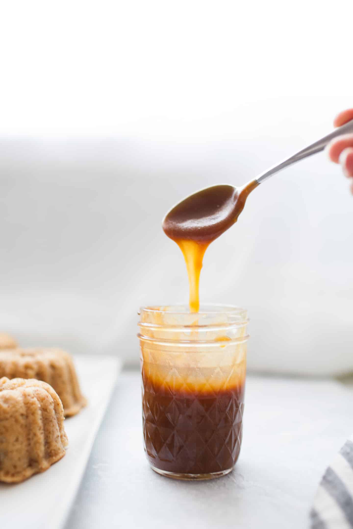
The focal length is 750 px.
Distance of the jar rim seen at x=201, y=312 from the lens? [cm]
~43.1 centimeters
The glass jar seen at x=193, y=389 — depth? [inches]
~16.0 inches
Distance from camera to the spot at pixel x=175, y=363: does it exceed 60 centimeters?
no
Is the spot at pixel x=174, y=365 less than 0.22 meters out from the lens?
no
